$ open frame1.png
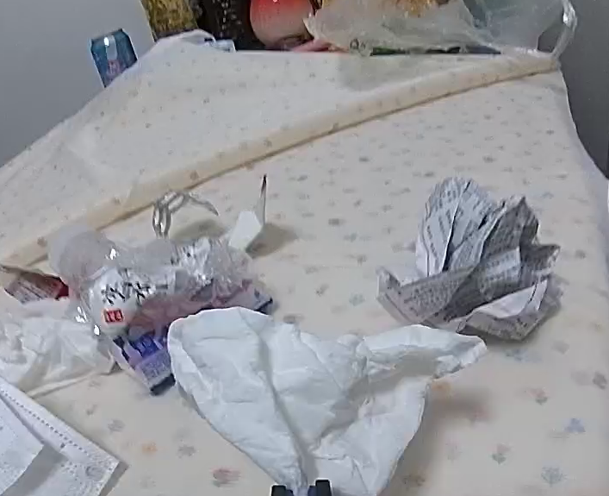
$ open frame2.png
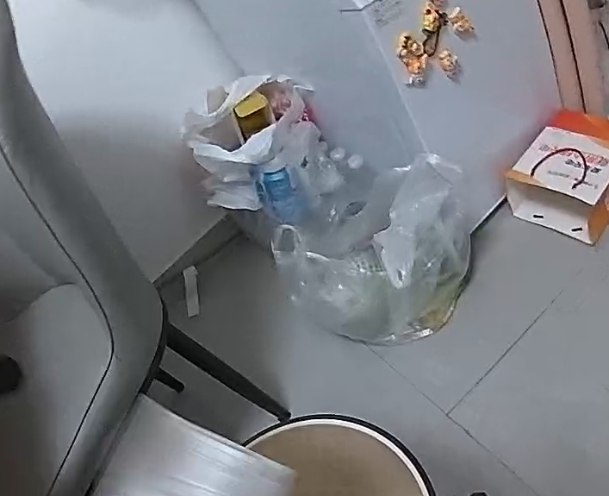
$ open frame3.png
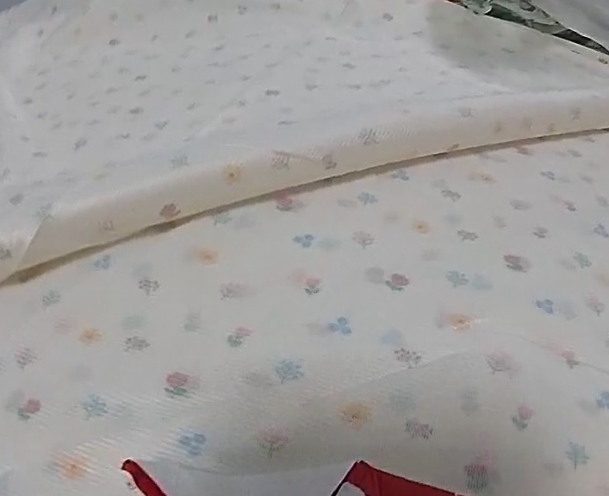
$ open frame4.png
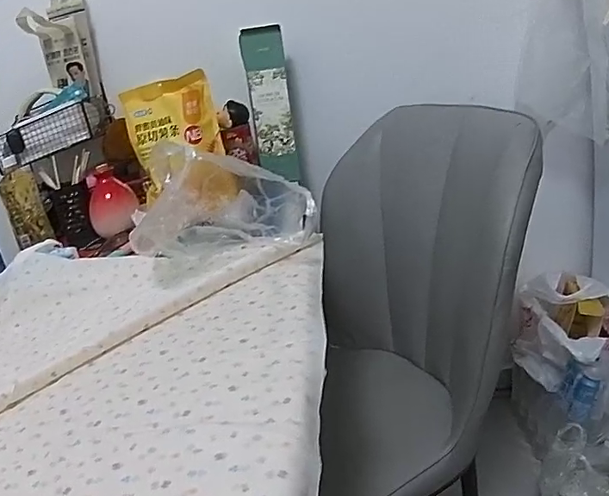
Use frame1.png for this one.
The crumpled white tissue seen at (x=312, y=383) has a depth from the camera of 13 cm.
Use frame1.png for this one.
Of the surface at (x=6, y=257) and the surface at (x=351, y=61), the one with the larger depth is the surface at (x=351, y=61).
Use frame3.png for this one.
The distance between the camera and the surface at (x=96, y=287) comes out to 18 cm.
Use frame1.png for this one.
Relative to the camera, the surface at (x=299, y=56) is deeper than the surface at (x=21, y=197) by 9 cm.
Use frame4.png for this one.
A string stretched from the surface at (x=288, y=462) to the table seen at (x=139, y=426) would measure 15 cm.
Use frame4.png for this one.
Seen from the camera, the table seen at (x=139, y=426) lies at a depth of 43 cm.
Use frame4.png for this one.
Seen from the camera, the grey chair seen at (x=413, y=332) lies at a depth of 95 cm.
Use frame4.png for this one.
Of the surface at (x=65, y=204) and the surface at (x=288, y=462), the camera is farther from the surface at (x=65, y=204).
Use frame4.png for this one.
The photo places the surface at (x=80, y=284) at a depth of 75 cm.
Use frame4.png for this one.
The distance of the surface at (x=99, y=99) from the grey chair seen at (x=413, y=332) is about 86 cm.
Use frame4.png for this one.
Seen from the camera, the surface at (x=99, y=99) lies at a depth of 114 cm.
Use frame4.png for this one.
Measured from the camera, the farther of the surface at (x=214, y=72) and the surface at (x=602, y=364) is the surface at (x=214, y=72).
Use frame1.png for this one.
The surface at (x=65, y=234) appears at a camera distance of 26 cm.
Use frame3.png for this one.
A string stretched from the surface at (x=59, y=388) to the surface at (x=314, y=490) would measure 8 cm.
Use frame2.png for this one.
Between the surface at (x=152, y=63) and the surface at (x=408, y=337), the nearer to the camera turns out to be the surface at (x=408, y=337).
